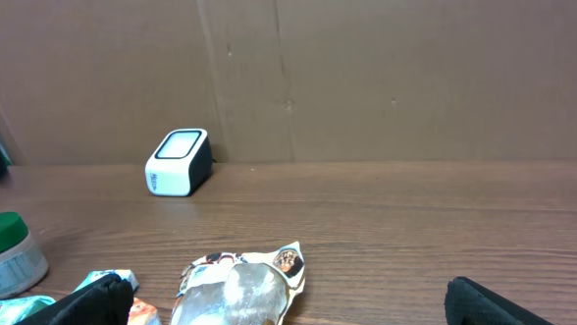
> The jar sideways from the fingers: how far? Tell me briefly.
32.7 centimeters to the left, more or less.
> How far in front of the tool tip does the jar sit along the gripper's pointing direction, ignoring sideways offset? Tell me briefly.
About 21.8 centimeters along the axis.
